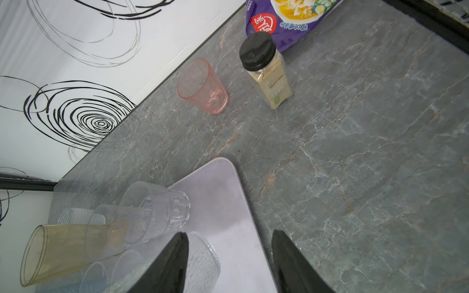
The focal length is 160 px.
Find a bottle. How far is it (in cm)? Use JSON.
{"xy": [261, 58], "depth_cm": 18.7}
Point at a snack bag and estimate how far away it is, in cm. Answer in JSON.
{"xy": [287, 18], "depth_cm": 29.9}
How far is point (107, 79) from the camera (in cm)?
47.3
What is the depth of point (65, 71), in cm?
42.7
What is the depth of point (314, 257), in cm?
19.9
